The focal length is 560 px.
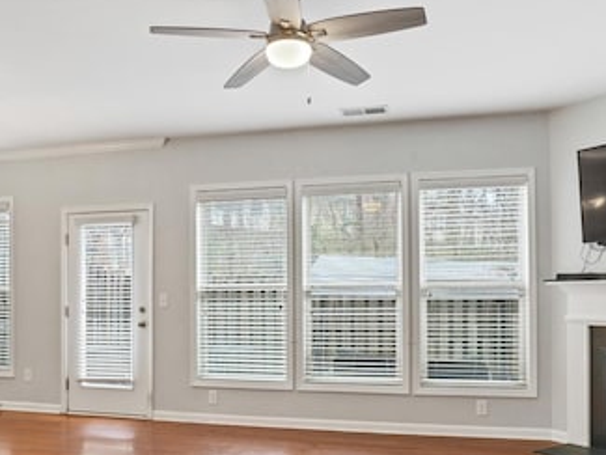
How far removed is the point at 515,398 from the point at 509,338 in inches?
19.7

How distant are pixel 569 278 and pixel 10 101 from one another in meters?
4.55

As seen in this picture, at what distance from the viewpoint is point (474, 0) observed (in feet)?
10.3

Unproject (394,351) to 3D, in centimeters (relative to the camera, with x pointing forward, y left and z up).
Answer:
(489, -80, -110)

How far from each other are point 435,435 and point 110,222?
3.70 metres

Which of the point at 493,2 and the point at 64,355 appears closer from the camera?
the point at 493,2

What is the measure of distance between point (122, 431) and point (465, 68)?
13.2 feet

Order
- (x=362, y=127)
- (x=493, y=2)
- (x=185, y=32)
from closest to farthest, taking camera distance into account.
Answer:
(x=185, y=32)
(x=493, y=2)
(x=362, y=127)

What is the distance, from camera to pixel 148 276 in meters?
5.48

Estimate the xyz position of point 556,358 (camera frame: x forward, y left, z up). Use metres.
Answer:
(4.62, -2.08, -1.09)

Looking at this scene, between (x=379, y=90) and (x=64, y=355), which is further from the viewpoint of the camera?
(x=64, y=355)

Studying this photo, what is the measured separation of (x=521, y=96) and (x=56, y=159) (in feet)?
14.6

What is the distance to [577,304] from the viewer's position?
4.44 m

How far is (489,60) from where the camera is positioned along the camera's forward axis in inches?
153

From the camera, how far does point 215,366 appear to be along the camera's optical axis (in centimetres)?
524

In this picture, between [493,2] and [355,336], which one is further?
[355,336]

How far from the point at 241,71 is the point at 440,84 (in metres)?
1.76

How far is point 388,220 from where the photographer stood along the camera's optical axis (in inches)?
199

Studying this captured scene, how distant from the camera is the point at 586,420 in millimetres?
4295

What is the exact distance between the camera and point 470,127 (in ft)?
16.5

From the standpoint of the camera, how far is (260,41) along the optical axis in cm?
358

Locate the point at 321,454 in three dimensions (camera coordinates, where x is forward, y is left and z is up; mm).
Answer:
(4150, -143, -1737)

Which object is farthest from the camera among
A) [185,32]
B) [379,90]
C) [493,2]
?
[379,90]
